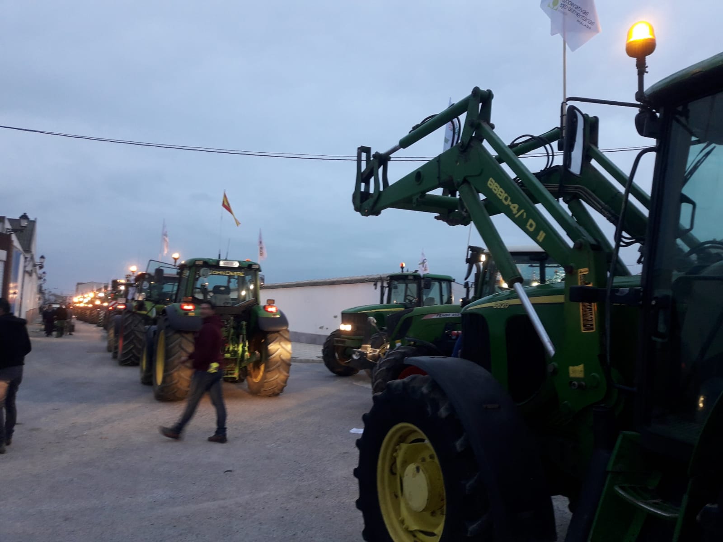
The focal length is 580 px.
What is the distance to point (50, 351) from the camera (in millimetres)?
17344

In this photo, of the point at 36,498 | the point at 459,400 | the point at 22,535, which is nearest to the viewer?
the point at 459,400

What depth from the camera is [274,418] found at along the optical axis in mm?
8078

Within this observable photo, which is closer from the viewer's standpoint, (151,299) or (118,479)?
(118,479)

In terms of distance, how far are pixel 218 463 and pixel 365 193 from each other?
3.12 metres

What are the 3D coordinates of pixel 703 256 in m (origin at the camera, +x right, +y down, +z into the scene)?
(1.36, -0.06, 2.29)

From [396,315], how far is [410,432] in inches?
234

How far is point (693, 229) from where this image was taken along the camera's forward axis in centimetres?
234

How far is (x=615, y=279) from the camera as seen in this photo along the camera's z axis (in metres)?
3.19

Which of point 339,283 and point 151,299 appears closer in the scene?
point 151,299

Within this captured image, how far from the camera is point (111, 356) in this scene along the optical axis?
53.4ft

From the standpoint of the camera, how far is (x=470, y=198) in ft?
12.9

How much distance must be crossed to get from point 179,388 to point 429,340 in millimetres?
3857

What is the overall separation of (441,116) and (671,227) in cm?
237

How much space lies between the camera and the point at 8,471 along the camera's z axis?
17.7 ft

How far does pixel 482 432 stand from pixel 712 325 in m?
1.11

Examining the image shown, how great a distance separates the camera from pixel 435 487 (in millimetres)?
3143

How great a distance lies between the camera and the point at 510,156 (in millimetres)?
3656

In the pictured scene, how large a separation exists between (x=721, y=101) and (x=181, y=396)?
328 inches

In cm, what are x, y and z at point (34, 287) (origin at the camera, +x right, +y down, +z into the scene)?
(-2981, 150, 5250)

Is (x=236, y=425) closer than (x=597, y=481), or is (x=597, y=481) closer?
(x=597, y=481)

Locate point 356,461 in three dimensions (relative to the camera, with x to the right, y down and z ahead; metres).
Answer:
(-0.05, 1.99, 6.03)

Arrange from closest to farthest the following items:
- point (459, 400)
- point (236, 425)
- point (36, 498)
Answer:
point (459, 400) → point (36, 498) → point (236, 425)
